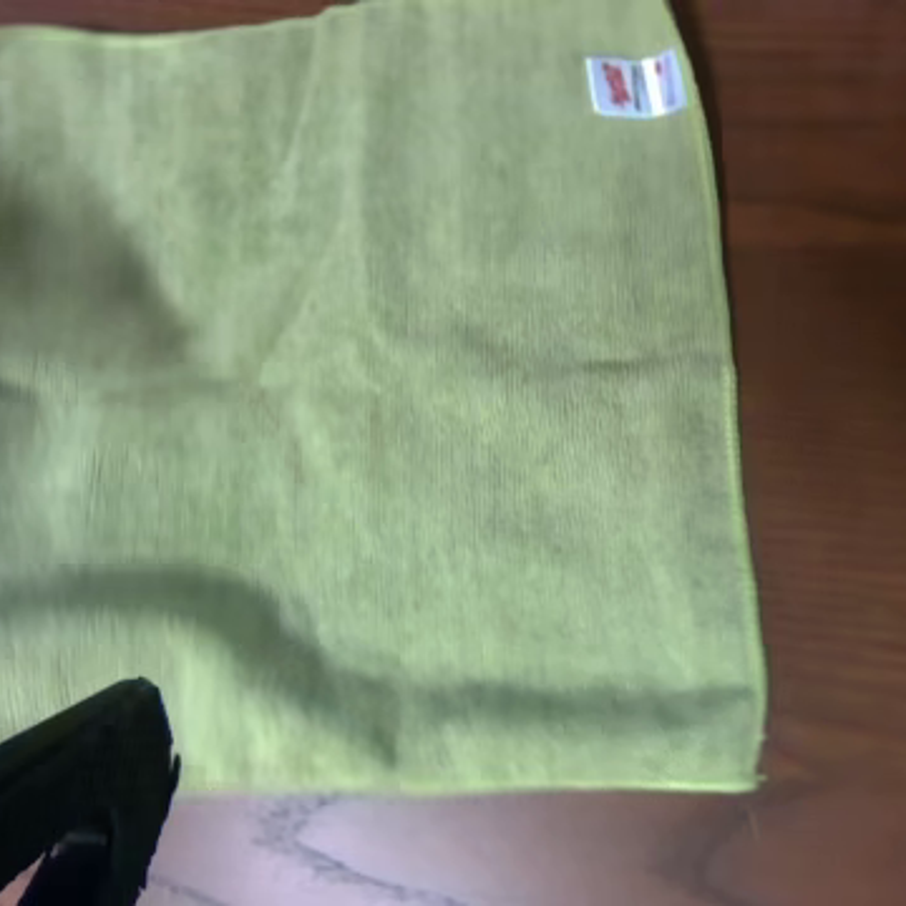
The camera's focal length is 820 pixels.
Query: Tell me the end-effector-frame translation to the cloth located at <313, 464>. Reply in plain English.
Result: In gripper coordinates, the offset from the fingertips to the cloth located at <313, 464> is 0.090 m to the left, 0.059 m down and 0.200 m forward.
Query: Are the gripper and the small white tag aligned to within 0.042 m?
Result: No
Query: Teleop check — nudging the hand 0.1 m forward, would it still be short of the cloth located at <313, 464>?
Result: Yes
